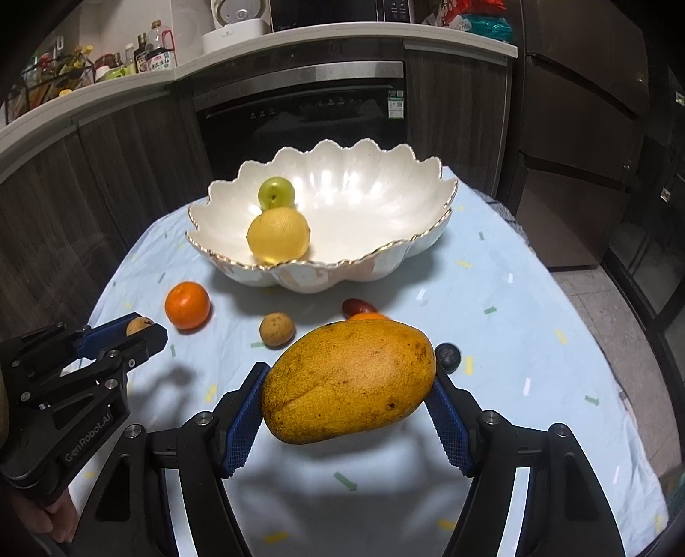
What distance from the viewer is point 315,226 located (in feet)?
1.006

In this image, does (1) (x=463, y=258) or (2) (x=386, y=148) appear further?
(2) (x=386, y=148)

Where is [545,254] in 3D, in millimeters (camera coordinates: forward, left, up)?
(812, -782, 157)

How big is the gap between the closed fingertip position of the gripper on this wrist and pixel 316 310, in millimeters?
100

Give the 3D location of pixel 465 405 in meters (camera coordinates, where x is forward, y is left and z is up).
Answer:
(0.079, -0.042, -0.039)

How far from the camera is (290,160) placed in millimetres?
350

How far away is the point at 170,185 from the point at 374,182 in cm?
55.7

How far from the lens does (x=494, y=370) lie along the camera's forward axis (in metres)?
0.164

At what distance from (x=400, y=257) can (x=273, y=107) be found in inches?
25.91

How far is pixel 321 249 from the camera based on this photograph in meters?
0.271

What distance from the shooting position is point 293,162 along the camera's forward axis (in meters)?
0.352

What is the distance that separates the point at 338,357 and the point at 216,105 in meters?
0.794

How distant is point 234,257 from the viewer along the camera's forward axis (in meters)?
0.252

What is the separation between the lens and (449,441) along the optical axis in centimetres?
7.6

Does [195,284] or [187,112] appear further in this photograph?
[187,112]

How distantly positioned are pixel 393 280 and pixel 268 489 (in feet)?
0.646

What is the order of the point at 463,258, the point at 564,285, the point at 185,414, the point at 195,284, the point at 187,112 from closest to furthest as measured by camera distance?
the point at 185,414 → the point at 195,284 → the point at 463,258 → the point at 187,112 → the point at 564,285

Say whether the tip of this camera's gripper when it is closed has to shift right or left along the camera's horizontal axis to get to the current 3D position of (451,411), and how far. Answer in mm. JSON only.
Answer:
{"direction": "right", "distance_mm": 35}

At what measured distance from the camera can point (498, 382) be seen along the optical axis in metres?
0.158

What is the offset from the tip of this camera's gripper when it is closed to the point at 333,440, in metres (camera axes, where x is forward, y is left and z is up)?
(0.017, 0.009, -0.055)

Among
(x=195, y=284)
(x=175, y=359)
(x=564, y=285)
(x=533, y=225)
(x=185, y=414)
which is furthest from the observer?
(x=564, y=285)

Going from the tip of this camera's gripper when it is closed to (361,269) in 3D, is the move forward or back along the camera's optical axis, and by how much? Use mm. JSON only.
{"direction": "forward", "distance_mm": 52}

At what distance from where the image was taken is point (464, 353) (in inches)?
7.02

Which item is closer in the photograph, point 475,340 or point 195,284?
point 475,340

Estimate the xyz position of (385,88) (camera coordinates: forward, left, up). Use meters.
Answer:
(0.538, -0.103, 0.548)

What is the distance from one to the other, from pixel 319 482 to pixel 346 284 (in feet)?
0.547

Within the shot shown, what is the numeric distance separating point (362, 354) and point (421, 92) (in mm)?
756
